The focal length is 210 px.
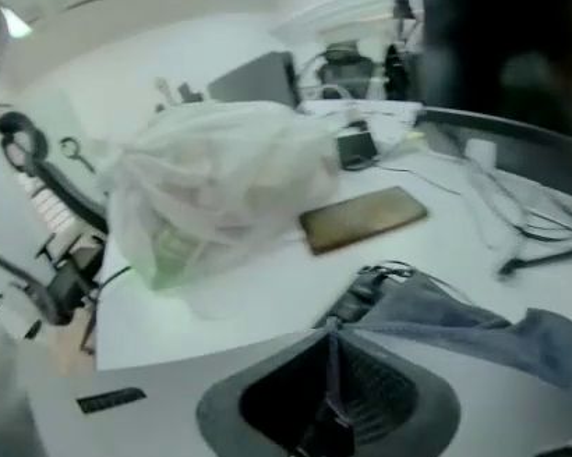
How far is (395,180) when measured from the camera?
28.7cm

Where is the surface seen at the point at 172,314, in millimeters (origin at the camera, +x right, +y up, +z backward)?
(-125, -90, -216)

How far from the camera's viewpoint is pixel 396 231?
21.0cm

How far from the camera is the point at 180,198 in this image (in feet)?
0.710

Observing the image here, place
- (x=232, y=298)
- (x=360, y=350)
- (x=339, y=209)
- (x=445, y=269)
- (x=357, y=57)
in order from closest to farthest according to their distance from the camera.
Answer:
(x=360, y=350), (x=445, y=269), (x=232, y=298), (x=339, y=209), (x=357, y=57)

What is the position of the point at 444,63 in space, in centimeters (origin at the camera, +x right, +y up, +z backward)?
(14.6, 16.8, -13.6)

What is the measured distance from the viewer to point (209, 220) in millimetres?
226

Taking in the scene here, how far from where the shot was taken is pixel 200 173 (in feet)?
0.692

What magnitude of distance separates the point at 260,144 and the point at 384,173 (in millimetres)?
210

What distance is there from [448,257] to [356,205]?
0.421 feet

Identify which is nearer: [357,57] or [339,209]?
[339,209]

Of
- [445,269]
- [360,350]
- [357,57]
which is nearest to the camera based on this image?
[360,350]

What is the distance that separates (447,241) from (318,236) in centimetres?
14.0

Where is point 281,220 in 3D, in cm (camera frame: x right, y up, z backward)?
(-0.6, 0.9, -25.6)

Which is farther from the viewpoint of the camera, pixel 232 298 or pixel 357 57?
pixel 357 57

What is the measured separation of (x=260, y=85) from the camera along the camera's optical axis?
0.610 m

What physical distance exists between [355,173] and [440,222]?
173 millimetres

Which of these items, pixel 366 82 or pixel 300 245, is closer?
pixel 300 245

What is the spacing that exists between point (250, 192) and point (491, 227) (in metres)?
0.271

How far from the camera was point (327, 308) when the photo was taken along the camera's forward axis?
6.66 inches

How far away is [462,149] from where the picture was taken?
246 millimetres

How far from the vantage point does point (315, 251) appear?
219mm

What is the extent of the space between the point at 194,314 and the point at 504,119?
36.0 cm
